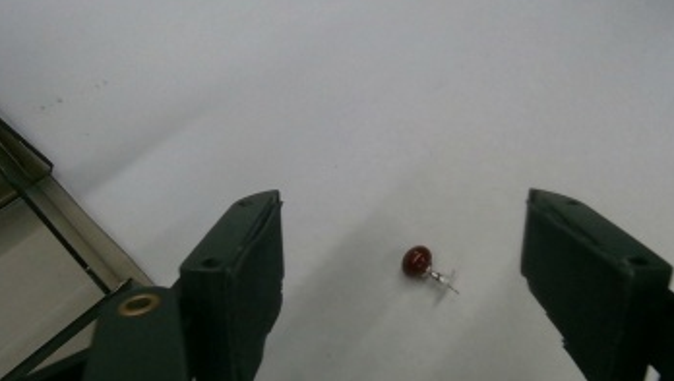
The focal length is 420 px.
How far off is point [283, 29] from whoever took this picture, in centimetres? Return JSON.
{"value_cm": 19.6}
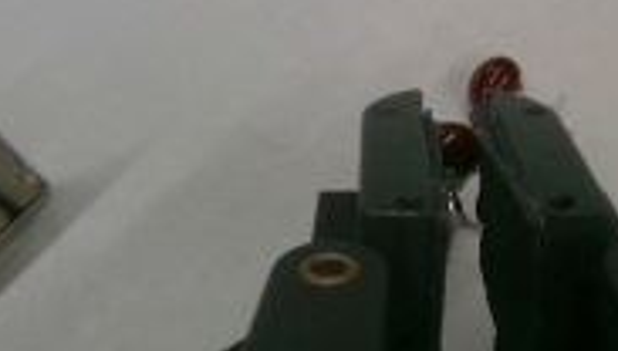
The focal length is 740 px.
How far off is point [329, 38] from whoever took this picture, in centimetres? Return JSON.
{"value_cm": 14.3}
